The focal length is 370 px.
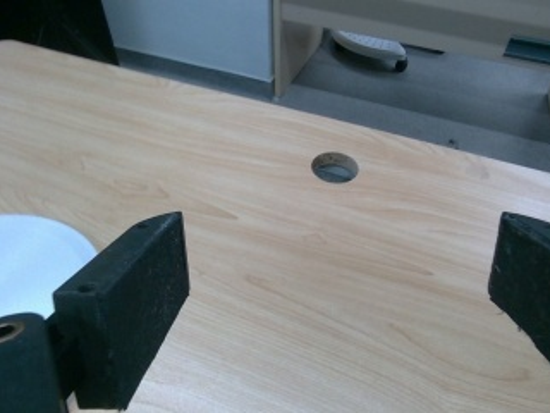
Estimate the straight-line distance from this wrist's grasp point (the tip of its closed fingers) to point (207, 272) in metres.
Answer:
0.21

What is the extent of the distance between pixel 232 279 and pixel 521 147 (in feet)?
4.73

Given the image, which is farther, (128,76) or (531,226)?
(128,76)

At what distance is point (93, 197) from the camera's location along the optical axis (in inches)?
14.29

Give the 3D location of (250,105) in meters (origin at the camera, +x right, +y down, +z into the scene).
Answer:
(-0.030, -0.125, 0.470)

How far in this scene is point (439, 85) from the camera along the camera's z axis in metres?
1.63

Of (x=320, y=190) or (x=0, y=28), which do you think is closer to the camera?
(x=320, y=190)

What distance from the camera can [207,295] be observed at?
0.29 metres

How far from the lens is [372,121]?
4.716ft

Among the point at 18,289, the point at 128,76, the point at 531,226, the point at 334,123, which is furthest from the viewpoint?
the point at 128,76

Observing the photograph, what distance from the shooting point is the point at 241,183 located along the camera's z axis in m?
0.37

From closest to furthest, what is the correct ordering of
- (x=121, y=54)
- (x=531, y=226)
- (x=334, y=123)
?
1. (x=531, y=226)
2. (x=334, y=123)
3. (x=121, y=54)

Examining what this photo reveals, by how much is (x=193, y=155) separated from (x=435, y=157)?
0.867ft

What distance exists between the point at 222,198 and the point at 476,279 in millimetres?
235

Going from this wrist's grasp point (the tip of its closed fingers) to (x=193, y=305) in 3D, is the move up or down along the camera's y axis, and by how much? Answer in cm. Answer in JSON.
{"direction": "down", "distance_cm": 6.7}

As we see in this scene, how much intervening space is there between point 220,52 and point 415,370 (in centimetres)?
150.4

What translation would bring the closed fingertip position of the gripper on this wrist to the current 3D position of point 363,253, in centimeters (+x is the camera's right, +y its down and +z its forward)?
(5.7, 3.4, 20.3)

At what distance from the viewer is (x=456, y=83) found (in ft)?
5.42

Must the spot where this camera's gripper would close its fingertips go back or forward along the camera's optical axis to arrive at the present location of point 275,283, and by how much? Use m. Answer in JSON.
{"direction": "forward", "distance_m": 0.185}

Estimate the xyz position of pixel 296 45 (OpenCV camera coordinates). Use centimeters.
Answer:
(9.3, -67.7, 156.6)

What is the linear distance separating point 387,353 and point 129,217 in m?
0.24

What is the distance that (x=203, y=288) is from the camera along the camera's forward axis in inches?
11.60

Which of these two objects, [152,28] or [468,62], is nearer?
[152,28]

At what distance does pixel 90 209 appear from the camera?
0.35 meters

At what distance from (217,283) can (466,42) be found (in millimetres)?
1218

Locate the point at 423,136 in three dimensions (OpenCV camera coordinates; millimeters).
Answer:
(563, -263, 1368)

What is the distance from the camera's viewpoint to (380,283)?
29.5cm
